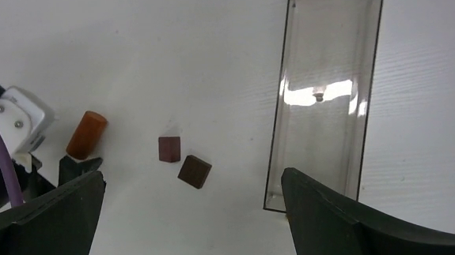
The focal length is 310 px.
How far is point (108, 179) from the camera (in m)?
0.406
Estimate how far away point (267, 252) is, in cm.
34.5
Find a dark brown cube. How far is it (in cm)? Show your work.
Pixel: (195, 169)
Endpoints: (188, 183), (201, 159)
Span in pixels = sqrt((201 - 188)^2 + (183 - 159)^2) = 27 px
Physical span ≈ 3.3 cm
Depth = focal length * physical span / span in pixels = 310 * 3.3 / 27 = 37.9 cm
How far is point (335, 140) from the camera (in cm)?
32.2
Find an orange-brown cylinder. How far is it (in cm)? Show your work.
Pixel: (86, 136)
Endpoints: (76, 130), (97, 142)
Span in pixels = sqrt((97 - 76)^2 + (142 - 130)^2) = 24 px
Physical span ≈ 2.9 cm
Depth = focal length * physical span / span in pixels = 310 * 2.9 / 24 = 37.5 cm
